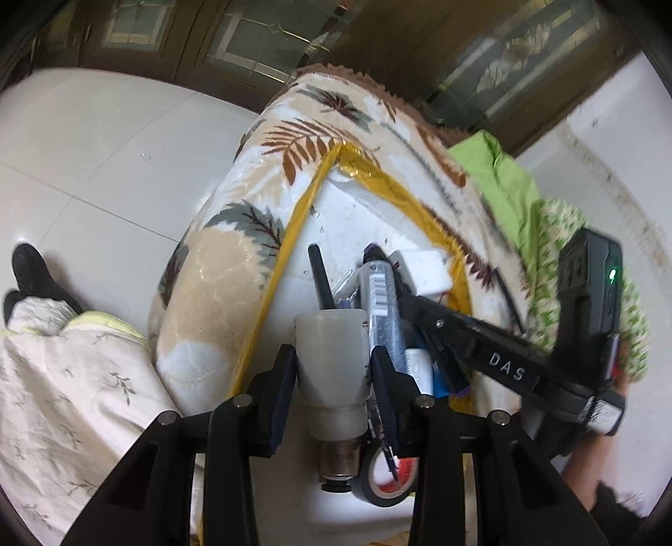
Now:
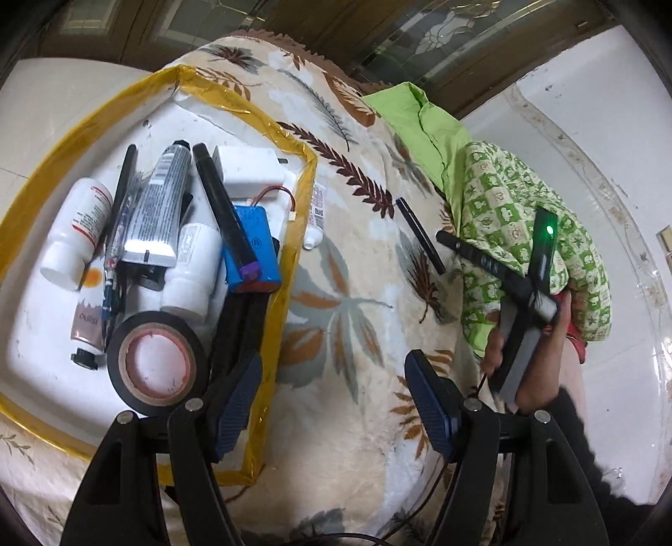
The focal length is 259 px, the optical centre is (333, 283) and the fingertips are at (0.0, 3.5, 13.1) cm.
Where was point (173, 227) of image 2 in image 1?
[402, 359]
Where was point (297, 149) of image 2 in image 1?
[446, 243]
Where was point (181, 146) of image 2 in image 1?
[385, 263]
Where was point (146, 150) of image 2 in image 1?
[326, 250]
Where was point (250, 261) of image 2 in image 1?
[465, 386]
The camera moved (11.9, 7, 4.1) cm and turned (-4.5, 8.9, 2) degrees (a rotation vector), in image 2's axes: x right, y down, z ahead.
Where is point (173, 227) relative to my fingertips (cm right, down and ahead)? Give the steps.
Same point in image 1: (402, 359)
Lens distortion: too large to triangulate
Depth by eye ≈ 13.1 cm
Right of the camera ≈ -9.6 cm
Down from the camera ≈ -3.3 cm
From the fingertips = (right, down, depth) − fingertips = (-9.6, -3.3, 13.1) − (0.0, 3.5, 13.1) = (-9.6, -6.8, 0.0) cm
Between the fingers? no
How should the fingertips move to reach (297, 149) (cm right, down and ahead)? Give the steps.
Same point in image 1: (446, 243)
Lens distortion: too large to triangulate
Depth by eye ≈ 24.0 cm
Right of the camera ≈ -3.7 cm
Down from the camera ≈ -13.8 cm
From the fingertips = (right, down, depth) − fingertips = (-3.7, -13.8, 24.0) − (0.0, 3.5, 13.1) = (-3.7, -17.3, 10.9) cm
Between the fingers? no
